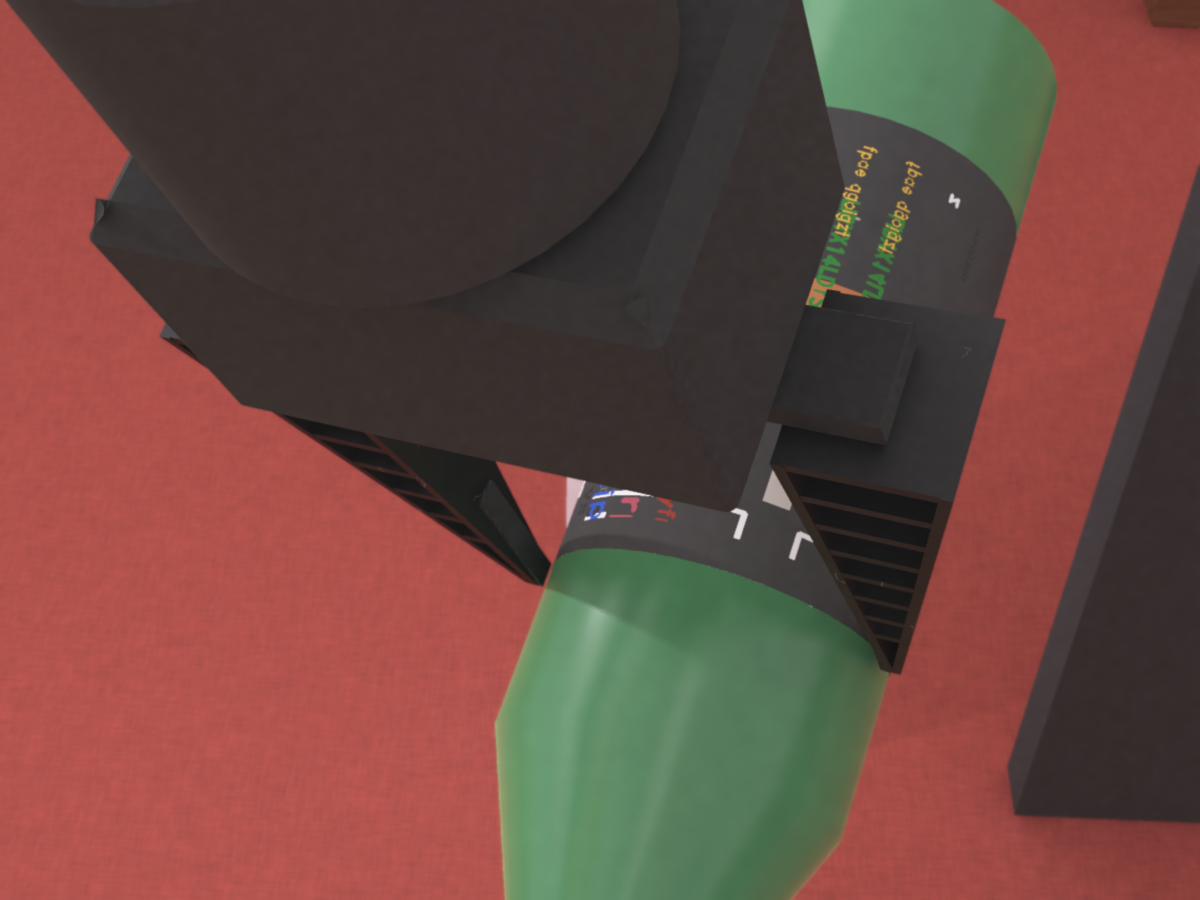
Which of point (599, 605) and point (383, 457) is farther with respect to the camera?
point (599, 605)

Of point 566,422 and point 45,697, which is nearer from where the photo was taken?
point 566,422

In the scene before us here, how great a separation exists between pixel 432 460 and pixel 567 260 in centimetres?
13.3

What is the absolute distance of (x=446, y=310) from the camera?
210mm

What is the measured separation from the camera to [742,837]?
0.34 m

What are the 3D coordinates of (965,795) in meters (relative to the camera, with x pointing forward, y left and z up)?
(1.410, -0.289, -0.273)

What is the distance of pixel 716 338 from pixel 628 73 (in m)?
0.04

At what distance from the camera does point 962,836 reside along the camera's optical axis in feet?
4.54

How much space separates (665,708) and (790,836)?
0.118 ft

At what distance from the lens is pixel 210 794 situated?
4.583ft

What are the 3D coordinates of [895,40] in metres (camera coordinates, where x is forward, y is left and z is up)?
(0.397, -0.066, 0.091)

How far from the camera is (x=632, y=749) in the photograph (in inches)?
13.38

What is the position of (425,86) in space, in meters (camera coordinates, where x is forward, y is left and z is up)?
(0.173, 0.017, 0.035)

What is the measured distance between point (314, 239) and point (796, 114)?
7.0 cm

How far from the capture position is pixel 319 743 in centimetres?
143.3

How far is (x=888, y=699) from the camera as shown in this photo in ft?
4.84

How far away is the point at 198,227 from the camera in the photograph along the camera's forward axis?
20.4cm

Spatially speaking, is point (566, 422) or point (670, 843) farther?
point (670, 843)

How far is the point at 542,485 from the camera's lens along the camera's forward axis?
1637 millimetres

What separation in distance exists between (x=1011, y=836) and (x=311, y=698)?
569 millimetres

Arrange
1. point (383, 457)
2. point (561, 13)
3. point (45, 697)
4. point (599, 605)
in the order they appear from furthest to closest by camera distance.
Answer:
point (45, 697)
point (599, 605)
point (383, 457)
point (561, 13)

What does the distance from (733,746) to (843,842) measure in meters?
1.08

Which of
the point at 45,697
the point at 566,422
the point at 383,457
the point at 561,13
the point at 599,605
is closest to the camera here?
the point at 561,13
